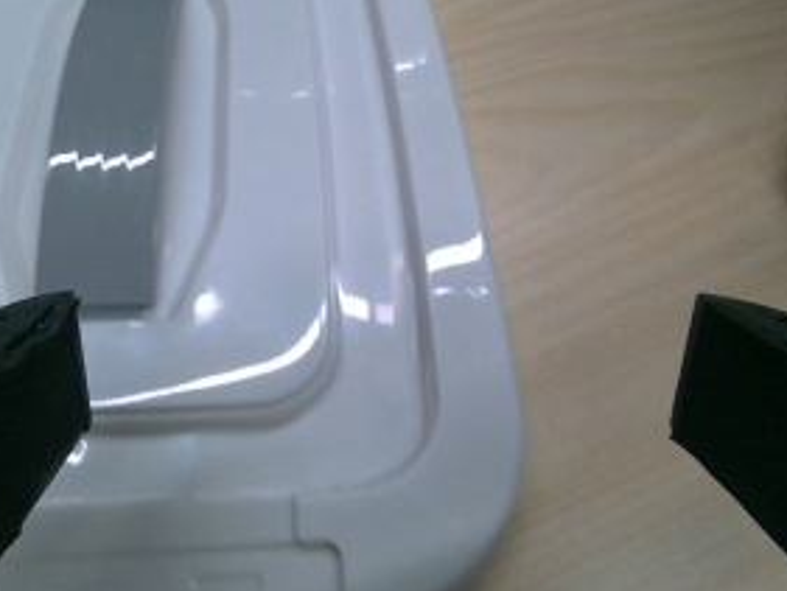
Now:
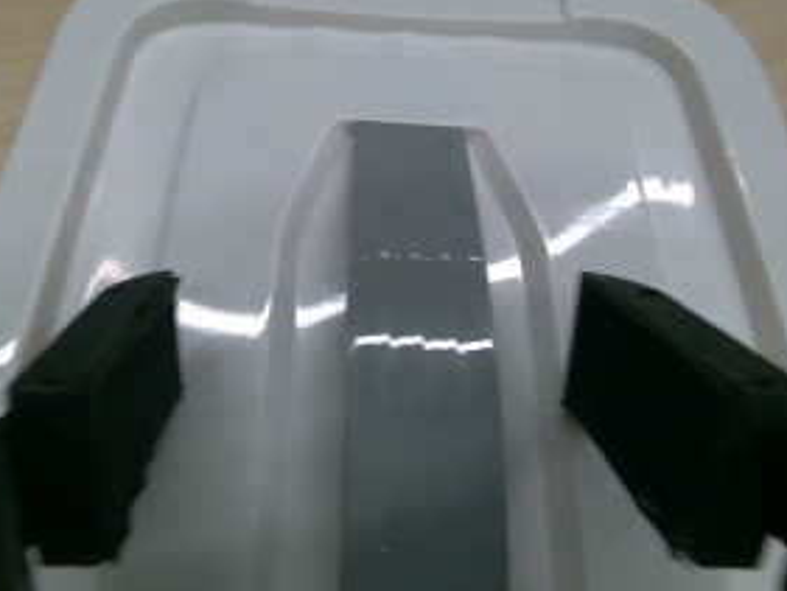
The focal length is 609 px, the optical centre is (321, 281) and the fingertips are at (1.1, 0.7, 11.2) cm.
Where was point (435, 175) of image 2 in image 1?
[149, 4]
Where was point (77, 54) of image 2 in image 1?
out of view
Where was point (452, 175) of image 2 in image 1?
[163, 4]
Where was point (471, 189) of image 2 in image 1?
[177, 15]
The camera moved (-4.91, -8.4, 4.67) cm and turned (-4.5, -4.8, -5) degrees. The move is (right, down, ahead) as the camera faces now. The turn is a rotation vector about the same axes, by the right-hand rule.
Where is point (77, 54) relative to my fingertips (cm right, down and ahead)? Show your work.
Match in image 1: out of view, so can't triangulate
Depth by eye ≈ 14.0 cm
Right of the camera = (x - centre x) · depth / focal length = (77 - 321) · 14.0 / 609 = -5.6 cm
Down from the camera = (y - centre y) · depth / focal length = (54 - 281) · 14.0 / 609 = -5.2 cm
From the fingertips = (right, down, depth) - fingertips = (-5.6, -5.2, 14.0) - (1.1, 0.7, 11.2) = (-6.7, -5.9, 2.8) cm
Is that point where the fingertips would close? no
